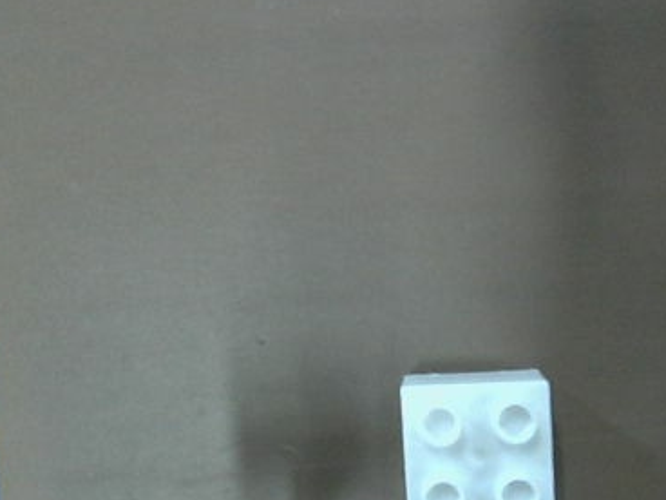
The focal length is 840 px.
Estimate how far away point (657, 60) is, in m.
0.188
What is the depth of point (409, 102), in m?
0.192
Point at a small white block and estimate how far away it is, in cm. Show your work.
Position in the image: (476, 428)
Endpoints: (403, 454), (551, 447)
Size in pixels = sqrt((551 - 403)^2 + (454 - 447)^2) = 148 px
Physical size: about 3.1 cm
Depth = focal length * physical size / size in pixels = 840 * 3.1 / 148 = 17.6 cm
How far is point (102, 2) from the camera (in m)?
0.193
